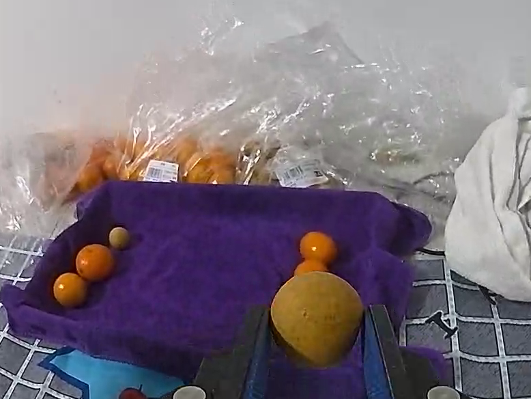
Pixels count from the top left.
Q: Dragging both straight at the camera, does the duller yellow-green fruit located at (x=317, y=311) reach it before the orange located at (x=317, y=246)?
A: Yes.
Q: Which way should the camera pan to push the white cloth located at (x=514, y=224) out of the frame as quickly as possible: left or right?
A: Left.
